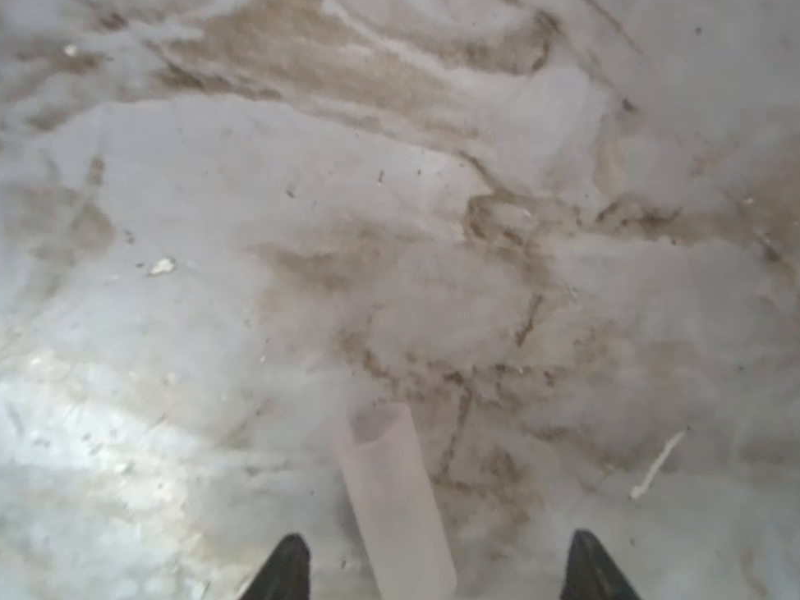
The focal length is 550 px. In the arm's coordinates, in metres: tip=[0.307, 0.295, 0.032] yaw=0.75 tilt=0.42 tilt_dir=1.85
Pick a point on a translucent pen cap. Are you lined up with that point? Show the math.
Translucent pen cap: pixel (395, 515)
Going straight down, the gripper lands at: (425, 506)
Offset right in the image ≈ -0.006 m
Offset up in the image ≈ -0.002 m
Image right, in the arm's axes = (cos(yaw), sin(yaw)) = (cos(0.75), sin(0.75)) = (0.732, 0.682)
Image up, in the arm's axes = (-sin(yaw), cos(yaw)) = (-0.682, 0.732)
Move = offset right * image right + offset up * image up = -0.006 * (0.732, 0.682) + (-0.002) * (-0.682, 0.732) = (-0.003, -0.006) m
New position = tip + move = (0.307, 0.295) + (-0.003, -0.006) = (0.304, 0.289) m
Distance to move = sqrt((-0.003)^2 + (-0.006)^2) = 0.007 m
Lined up (within 0.02 m)? 0.007 < 0.02, so yes
